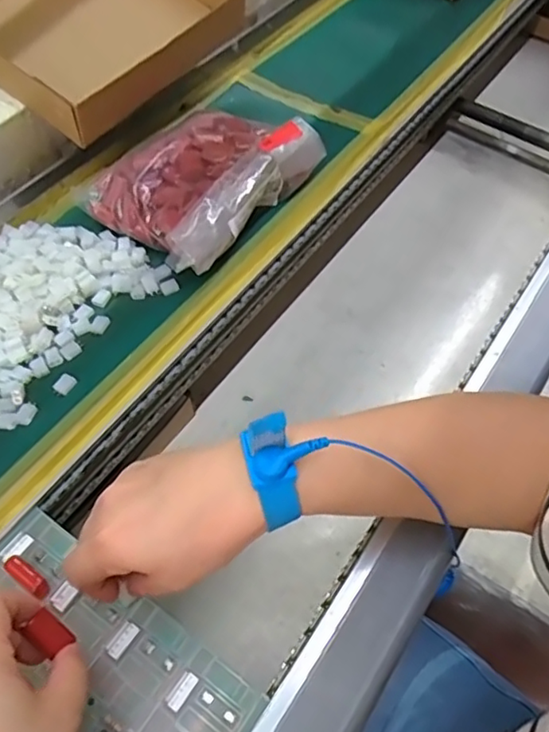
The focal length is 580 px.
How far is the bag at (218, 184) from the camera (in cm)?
49.9
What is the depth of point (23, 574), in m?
0.341
